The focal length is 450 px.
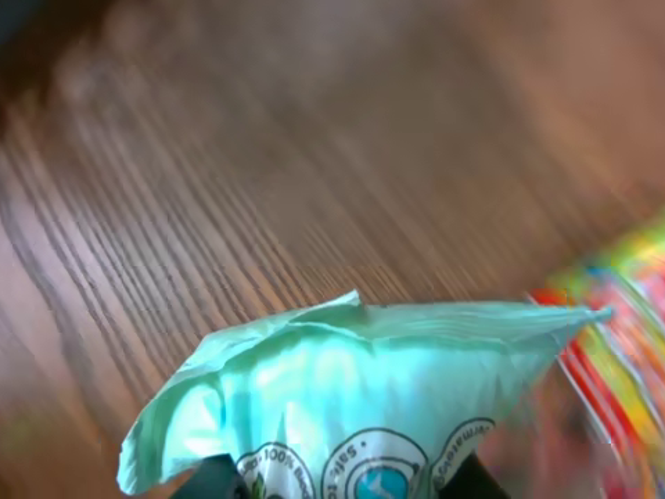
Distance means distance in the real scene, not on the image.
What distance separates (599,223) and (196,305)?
19.0 centimetres

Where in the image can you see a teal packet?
[373, 374]

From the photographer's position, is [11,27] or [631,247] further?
[11,27]

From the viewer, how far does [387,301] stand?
0.678ft

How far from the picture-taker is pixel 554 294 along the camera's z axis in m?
0.189

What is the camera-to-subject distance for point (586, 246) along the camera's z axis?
18.8 cm

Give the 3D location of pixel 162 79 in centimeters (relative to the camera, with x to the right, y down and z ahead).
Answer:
(-8.5, -8.5, 22.7)

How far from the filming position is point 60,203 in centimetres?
24.3

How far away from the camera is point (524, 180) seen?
0.192 metres

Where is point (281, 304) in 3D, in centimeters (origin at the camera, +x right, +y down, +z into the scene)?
(-2.4, 2.6, 21.8)

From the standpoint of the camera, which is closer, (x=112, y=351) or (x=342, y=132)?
(x=342, y=132)

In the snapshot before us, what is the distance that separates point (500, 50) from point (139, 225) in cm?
19.2

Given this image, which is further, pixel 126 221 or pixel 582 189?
pixel 126 221

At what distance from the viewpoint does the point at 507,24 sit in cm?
19.2

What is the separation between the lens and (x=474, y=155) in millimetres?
196

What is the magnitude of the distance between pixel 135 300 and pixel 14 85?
13.5 cm

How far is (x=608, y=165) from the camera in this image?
0.607 feet

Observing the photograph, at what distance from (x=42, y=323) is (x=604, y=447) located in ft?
0.937
